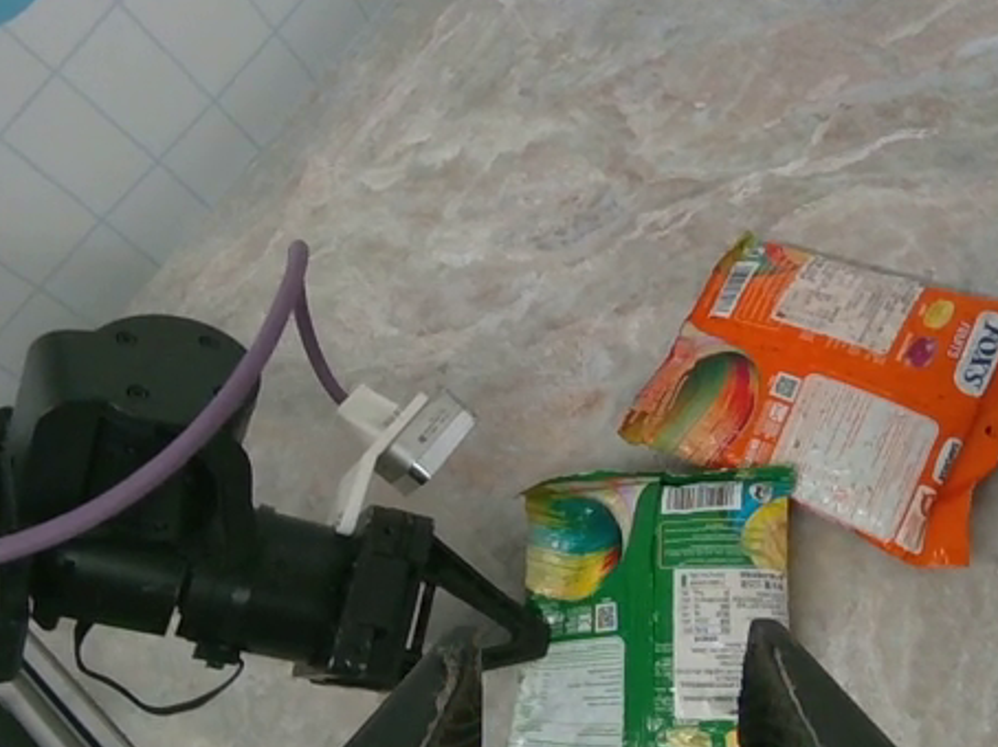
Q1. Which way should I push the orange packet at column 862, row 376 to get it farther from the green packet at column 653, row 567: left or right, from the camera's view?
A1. right

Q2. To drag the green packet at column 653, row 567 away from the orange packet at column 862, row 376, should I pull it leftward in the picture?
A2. yes

